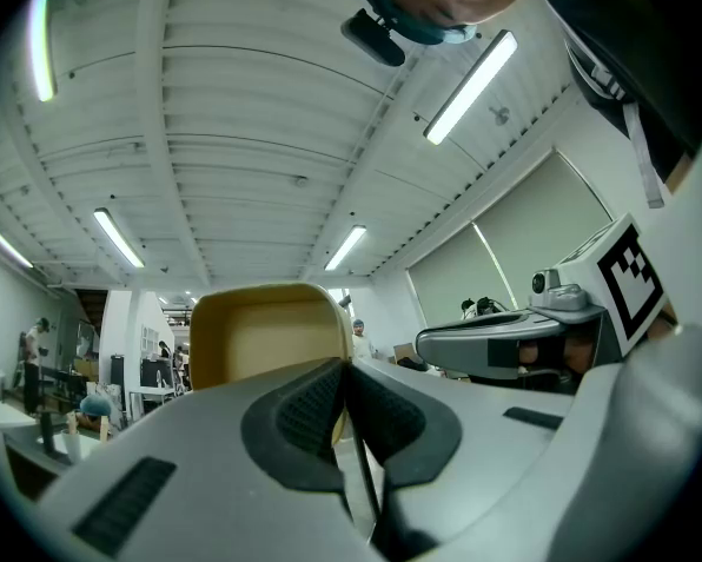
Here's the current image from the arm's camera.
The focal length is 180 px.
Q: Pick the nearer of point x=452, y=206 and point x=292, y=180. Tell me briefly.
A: Pretty sure it's point x=292, y=180.
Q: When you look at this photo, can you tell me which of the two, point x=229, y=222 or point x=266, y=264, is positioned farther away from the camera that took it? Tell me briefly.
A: Point x=266, y=264 is further.
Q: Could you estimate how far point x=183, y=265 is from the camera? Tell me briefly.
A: Estimated at 2.46 meters.
